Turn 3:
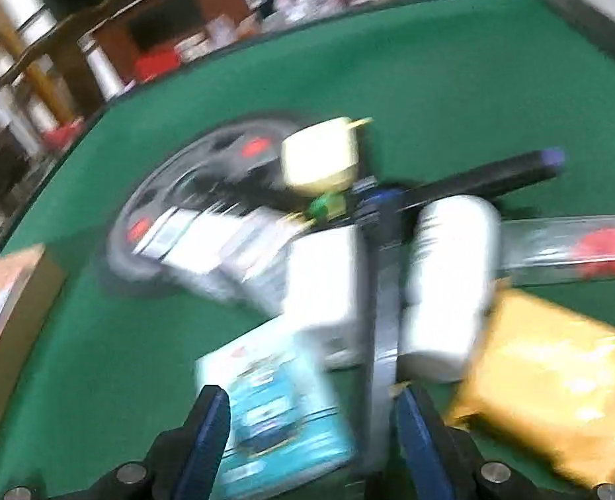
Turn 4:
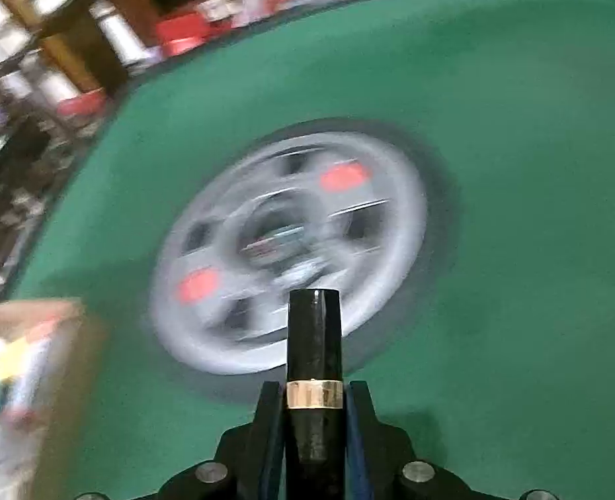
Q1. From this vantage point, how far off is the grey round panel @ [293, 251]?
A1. about 252 millimeters

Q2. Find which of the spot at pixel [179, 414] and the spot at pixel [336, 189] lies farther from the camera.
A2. the spot at pixel [336, 189]

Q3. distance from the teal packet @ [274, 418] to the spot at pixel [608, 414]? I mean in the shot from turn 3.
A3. about 124 millimeters

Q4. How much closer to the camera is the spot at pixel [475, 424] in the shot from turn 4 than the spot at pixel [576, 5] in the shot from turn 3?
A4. 208 millimeters

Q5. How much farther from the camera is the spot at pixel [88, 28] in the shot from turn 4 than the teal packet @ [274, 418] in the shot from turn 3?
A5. 623 millimeters

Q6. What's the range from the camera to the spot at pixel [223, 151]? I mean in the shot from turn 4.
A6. about 366 millimeters

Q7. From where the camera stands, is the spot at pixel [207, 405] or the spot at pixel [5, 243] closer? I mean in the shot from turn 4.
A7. the spot at pixel [207, 405]

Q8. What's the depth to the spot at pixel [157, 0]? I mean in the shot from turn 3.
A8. about 1887 millimeters

